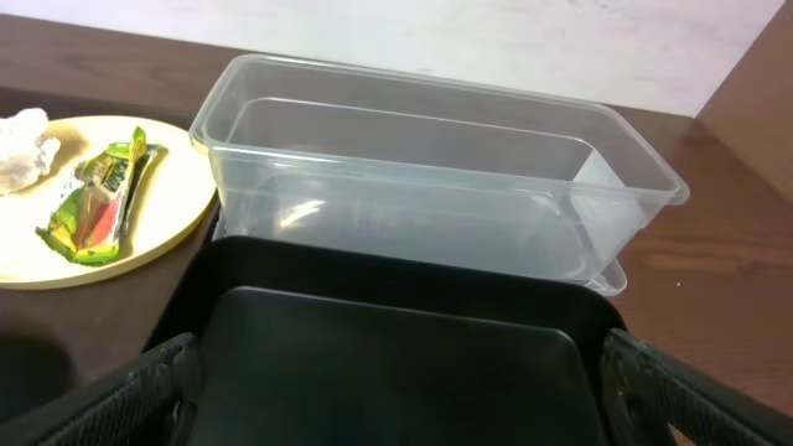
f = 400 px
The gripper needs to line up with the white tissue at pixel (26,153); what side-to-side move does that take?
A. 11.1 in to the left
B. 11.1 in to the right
A
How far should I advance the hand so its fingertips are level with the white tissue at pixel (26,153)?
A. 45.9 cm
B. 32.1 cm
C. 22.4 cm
C
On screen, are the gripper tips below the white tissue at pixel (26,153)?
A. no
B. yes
B
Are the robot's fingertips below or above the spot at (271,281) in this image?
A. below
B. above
A
